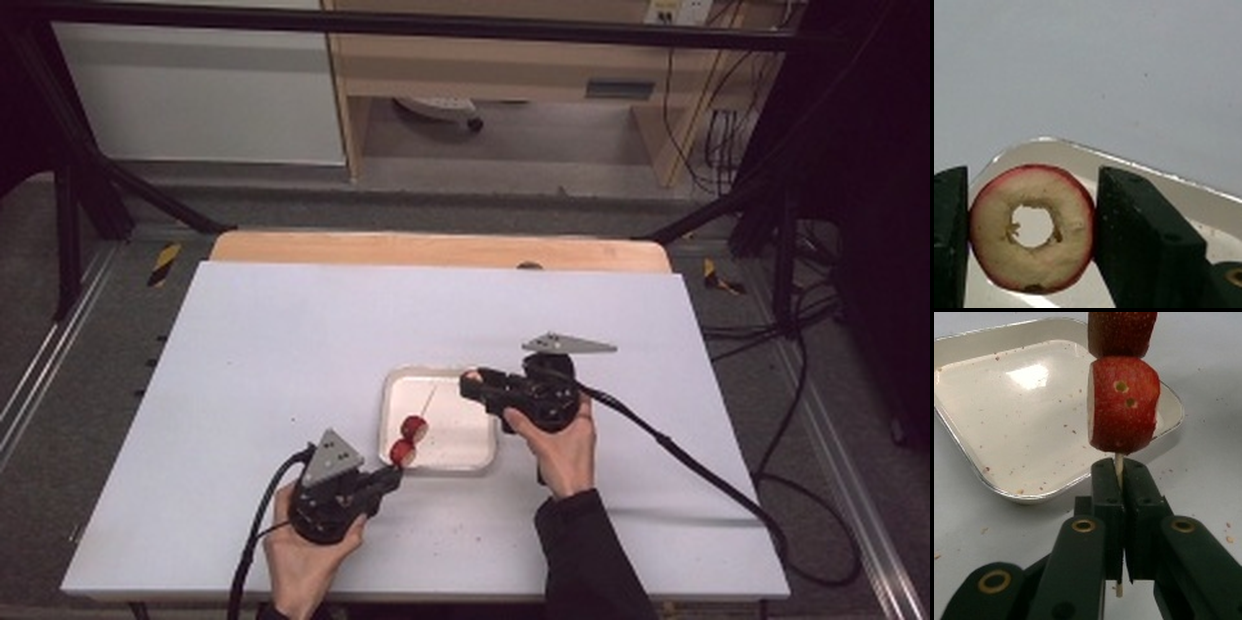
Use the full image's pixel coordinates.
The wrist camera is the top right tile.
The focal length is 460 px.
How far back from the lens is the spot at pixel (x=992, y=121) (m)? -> 0.306m
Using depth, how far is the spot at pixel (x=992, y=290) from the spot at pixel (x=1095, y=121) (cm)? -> 11.7cm
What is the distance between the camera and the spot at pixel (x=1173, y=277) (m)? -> 0.073m
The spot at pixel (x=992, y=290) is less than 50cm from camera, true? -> yes
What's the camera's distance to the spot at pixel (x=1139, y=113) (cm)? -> 27.4cm
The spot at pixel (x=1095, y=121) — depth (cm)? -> 27.9cm
